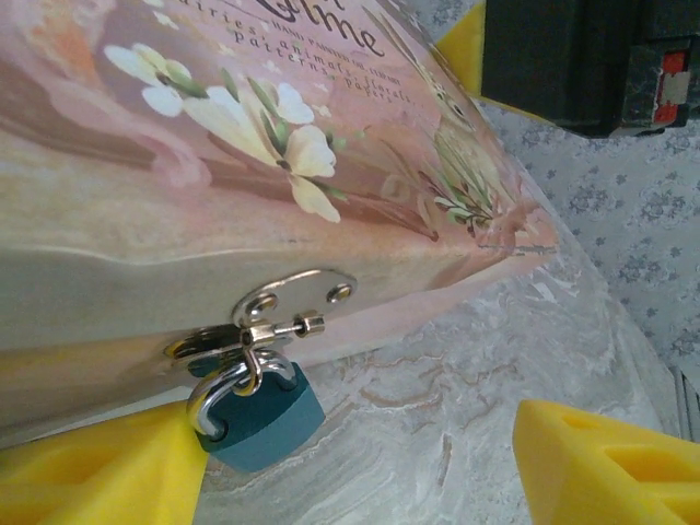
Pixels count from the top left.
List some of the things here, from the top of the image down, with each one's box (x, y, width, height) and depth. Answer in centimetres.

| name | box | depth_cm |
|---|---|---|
| pink floral box | [0, 0, 557, 430] | 5.0 |
| teal padlock | [189, 351, 136, 121] | 8.0 |

